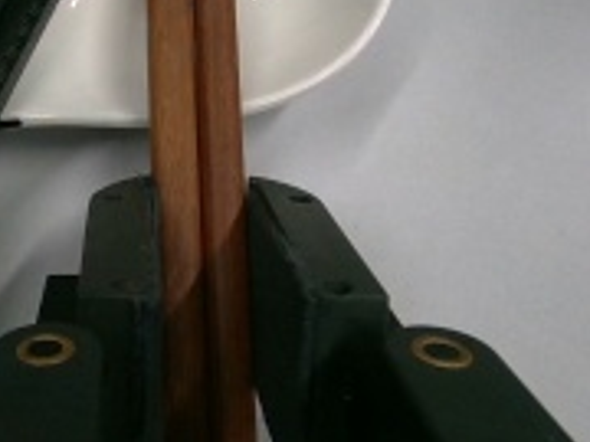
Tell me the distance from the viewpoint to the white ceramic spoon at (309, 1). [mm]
123 mm.
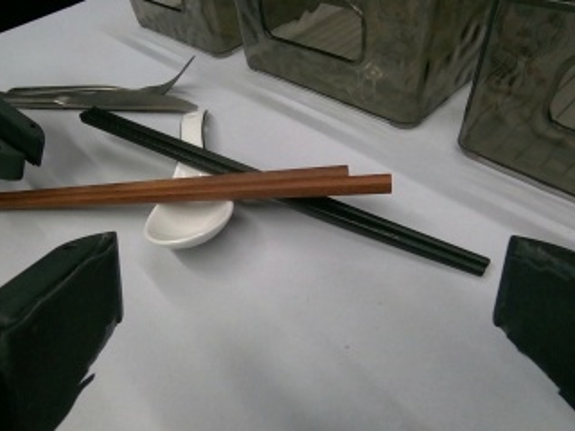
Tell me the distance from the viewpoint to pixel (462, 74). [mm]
236 mm.
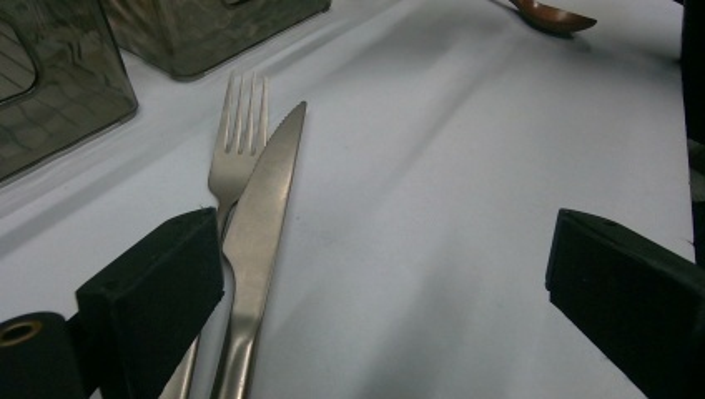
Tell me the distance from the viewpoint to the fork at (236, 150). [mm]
175 mm.
